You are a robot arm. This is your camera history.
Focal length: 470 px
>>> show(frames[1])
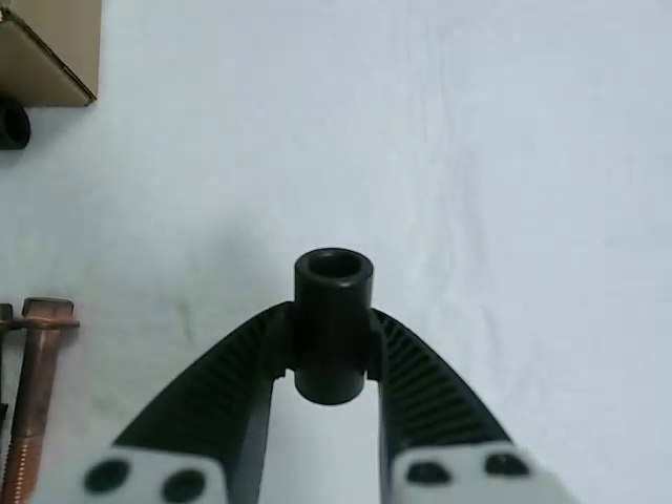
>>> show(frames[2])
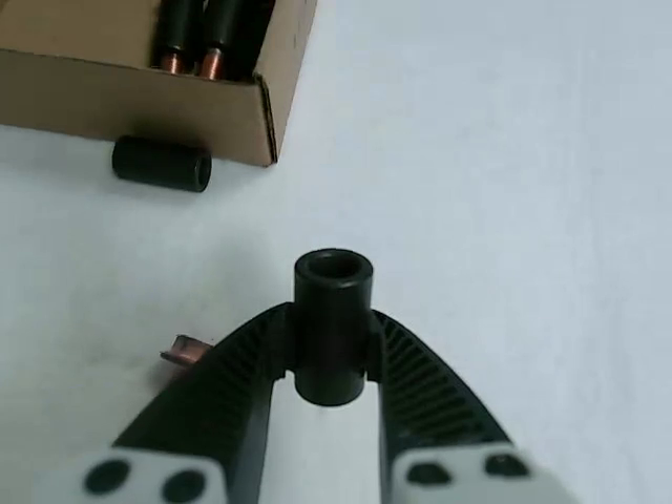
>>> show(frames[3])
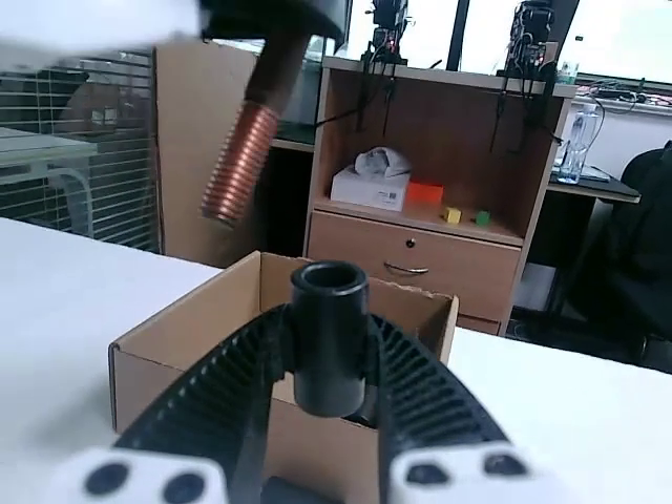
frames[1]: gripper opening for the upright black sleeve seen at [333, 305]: 22 mm.
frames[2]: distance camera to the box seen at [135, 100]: 172 mm.
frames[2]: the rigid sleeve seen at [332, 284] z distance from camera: 115 mm.
